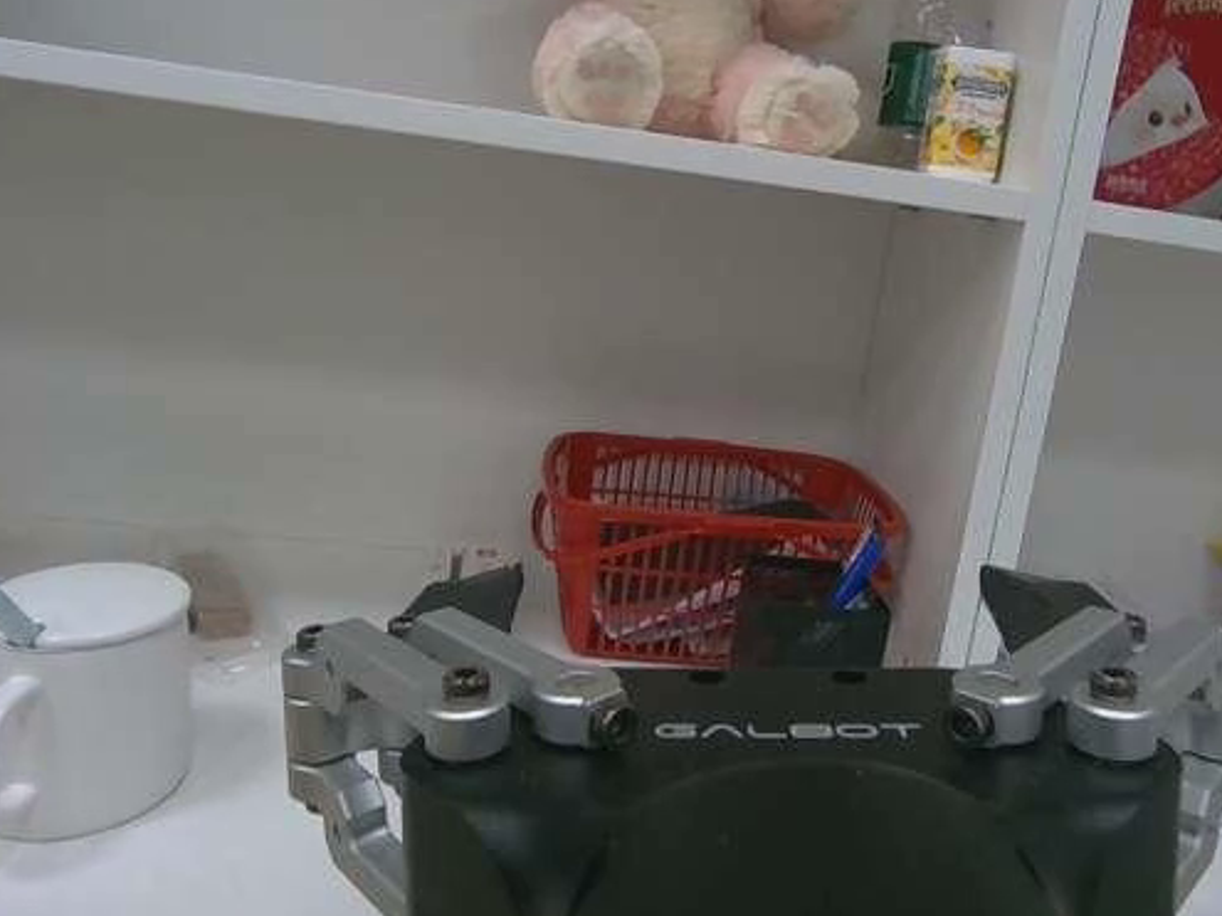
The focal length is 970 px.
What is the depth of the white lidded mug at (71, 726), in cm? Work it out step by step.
Real size ~ 12.6 cm
Edge pixels: (69, 839), (76, 562)
Size in pixels = sqrt((76 - 69)**2 + (839 - 562)**2) = 277 px
Depth = focal length * real size / size in pixels = 970 * 12.6 / 277 = 44.1 cm
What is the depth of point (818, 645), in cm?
53.5
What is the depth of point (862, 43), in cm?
75.8
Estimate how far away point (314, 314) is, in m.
0.749
